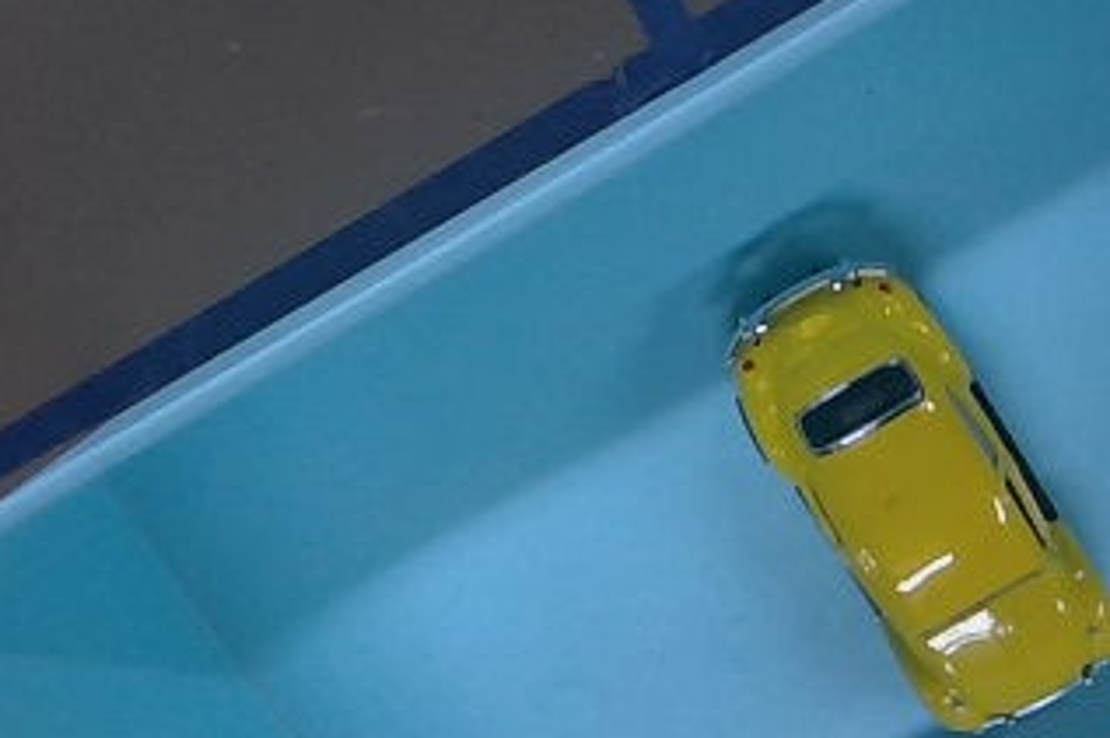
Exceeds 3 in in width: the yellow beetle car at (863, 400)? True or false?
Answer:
false
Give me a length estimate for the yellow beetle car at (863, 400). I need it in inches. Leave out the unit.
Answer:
4.1
